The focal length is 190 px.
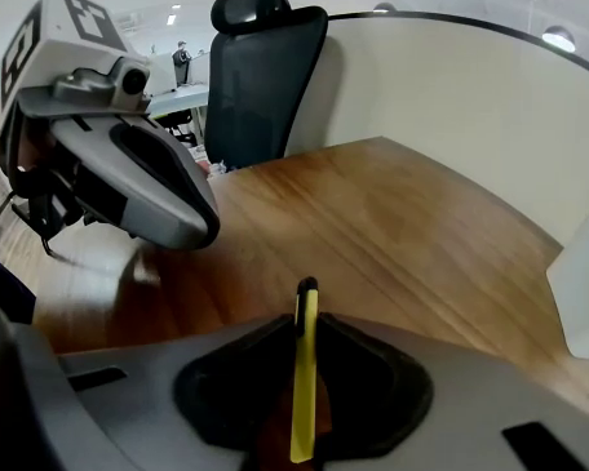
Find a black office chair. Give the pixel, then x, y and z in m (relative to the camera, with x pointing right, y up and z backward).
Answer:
(265,70), at (-0.085, 0.438, -0.417)

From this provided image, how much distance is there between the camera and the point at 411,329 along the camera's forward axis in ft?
0.378

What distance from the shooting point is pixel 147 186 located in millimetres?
84

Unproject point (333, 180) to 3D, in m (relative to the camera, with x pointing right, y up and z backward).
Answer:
(0.051, 0.072, -0.242)

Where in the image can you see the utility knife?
(304, 395)

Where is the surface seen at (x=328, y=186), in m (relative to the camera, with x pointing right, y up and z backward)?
(0.042, 0.060, -0.232)

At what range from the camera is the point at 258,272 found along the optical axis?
0.492 ft

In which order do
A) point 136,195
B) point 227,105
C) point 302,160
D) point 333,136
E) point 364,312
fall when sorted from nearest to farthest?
point 136,195
point 364,312
point 302,160
point 333,136
point 227,105

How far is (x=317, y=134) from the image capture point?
1.801ft

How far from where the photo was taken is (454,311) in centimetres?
11.9

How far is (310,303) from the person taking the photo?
124 millimetres

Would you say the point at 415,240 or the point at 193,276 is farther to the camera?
the point at 415,240

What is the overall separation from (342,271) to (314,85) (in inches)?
21.97

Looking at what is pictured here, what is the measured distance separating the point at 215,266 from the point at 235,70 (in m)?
0.660

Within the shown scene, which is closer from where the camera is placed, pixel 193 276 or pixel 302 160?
pixel 193 276

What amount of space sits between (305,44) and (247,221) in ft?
1.396

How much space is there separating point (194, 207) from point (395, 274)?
0.152 meters

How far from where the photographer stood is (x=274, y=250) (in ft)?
0.541

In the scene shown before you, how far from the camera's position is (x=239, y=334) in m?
0.082
